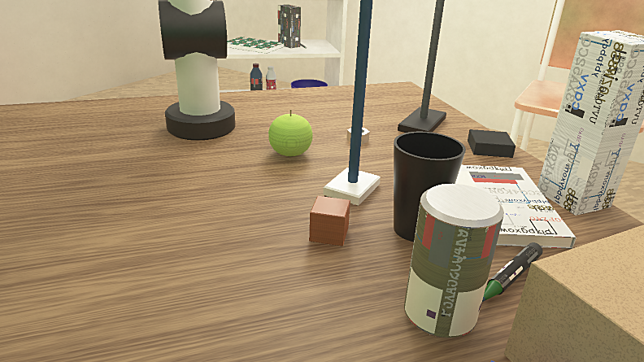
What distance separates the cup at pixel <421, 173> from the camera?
The camera is 49.7 cm from the cup at pixel <421, 173>.

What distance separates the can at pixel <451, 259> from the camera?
The camera is 37.6 cm from the can at pixel <451, 259>.

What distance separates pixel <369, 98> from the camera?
The camera is 100.6 cm from pixel <369, 98>.

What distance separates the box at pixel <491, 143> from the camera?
The camera is 75.7 cm from the box at pixel <491, 143>.

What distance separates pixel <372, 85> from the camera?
The camera is 108.5 cm from pixel <372, 85>.

